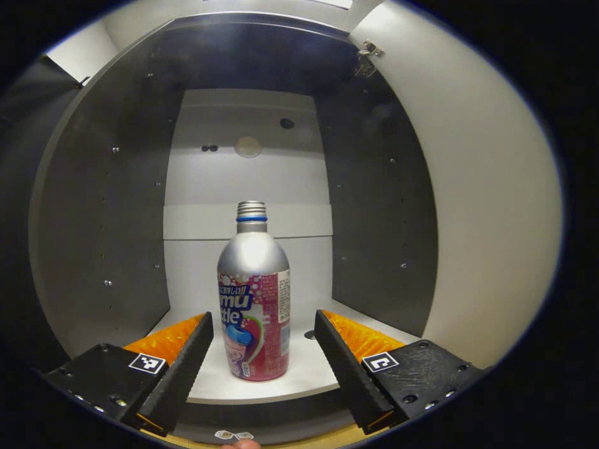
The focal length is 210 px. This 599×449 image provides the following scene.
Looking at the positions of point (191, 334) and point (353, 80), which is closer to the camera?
point (191, 334)

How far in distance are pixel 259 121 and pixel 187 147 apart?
18.0 centimetres

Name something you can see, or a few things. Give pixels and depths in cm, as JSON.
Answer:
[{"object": "cabinet shelf", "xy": [302, 375], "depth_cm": 15.6}]

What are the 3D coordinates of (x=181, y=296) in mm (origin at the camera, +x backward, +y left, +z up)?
(-328, 227, -165)

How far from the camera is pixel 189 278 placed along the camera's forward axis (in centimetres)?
33.7

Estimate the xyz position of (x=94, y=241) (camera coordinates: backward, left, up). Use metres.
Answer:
(-0.114, 0.185, -0.019)

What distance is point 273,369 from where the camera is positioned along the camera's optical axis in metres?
0.146

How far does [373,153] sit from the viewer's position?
0.942ft

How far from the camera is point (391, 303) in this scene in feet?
0.838

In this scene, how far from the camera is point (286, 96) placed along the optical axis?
448mm

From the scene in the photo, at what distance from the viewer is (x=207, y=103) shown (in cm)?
38.0

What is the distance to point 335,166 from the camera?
0.408 m

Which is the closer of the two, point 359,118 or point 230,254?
point 230,254

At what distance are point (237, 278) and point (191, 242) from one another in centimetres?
25.6

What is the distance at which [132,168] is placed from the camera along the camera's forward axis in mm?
189

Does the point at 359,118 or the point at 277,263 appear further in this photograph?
the point at 359,118

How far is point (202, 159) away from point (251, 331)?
1.236 feet

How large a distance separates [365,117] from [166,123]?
1.212 feet
